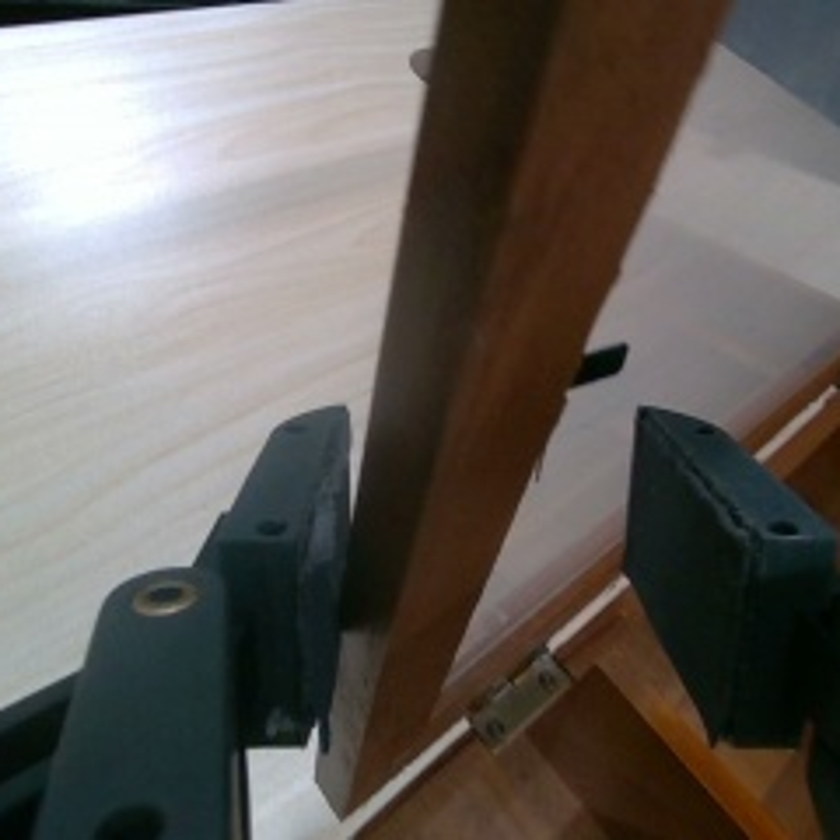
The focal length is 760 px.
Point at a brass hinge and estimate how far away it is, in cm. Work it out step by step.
Pixel: (526, 691)
Edges: (480, 734), (558, 664)
Span in pixels = √((558 - 480)² + (734 - 664)²) = 105 px
Real span ≈ 2.2 cm
Depth = focal length × real span / span in pixels = 760 × 2.2 / 105 = 15.9 cm
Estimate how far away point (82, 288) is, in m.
0.257
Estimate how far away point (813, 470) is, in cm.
24.8
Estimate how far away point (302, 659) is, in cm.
7.6
